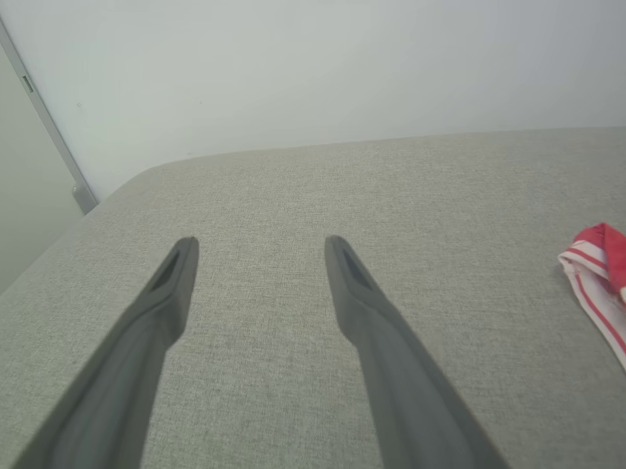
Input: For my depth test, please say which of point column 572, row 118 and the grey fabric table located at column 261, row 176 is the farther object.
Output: That would be point column 572, row 118.
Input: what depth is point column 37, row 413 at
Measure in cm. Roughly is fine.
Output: 19 centimetres or so.
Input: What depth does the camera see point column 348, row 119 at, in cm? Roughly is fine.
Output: 65 centimetres from the camera.
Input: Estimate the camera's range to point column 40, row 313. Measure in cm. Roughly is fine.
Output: I'd say 26 centimetres.
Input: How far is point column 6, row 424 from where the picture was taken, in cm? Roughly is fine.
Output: About 18 centimetres.
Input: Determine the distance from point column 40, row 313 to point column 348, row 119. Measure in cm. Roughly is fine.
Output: roughly 59 centimetres
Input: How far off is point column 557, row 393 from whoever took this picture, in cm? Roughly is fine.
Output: The camera is 18 centimetres from point column 557, row 393.
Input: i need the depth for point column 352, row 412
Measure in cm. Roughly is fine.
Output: Its depth is about 18 centimetres.
